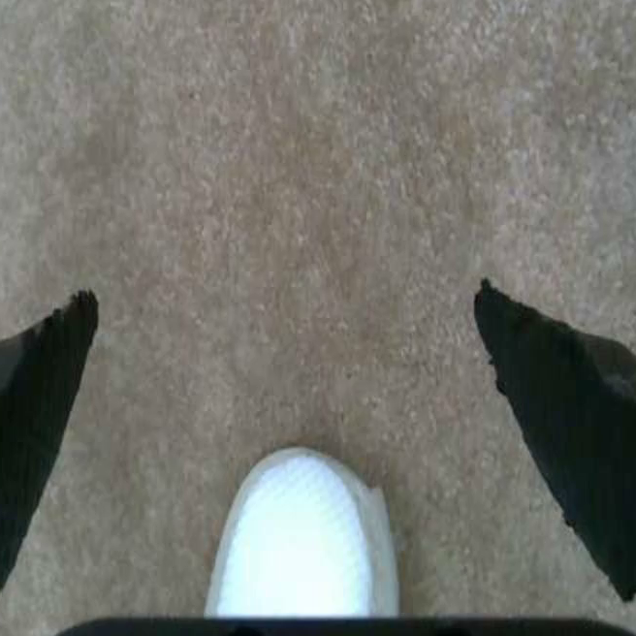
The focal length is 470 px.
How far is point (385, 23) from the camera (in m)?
0.23
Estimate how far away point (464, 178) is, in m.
0.21
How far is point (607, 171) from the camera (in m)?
0.19
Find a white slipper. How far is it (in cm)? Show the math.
Location: (306, 549)
Endpoints: (224, 532), (390, 532)
Apparent size = 390 - 224 = 166 px
Actual size ~ 7.8 cm
Distance = focal length * actual size / apparent size = 470 * 7.8 / 166 = 22.1 cm
